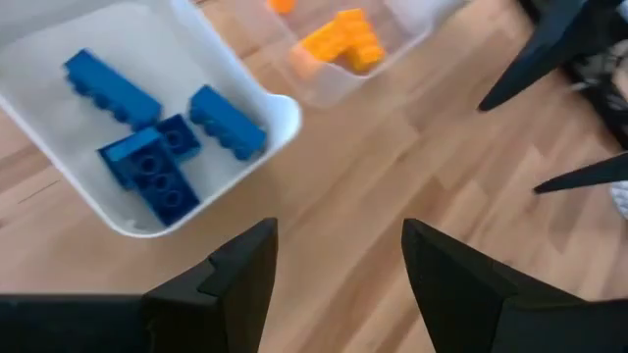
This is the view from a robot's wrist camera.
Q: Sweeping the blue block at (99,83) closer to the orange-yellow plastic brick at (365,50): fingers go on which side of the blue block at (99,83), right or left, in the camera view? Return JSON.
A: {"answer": "left"}
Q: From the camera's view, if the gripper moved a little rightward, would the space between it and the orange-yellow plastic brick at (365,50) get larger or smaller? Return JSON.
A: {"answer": "smaller"}
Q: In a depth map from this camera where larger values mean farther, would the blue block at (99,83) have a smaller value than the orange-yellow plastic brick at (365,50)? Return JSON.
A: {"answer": "yes"}
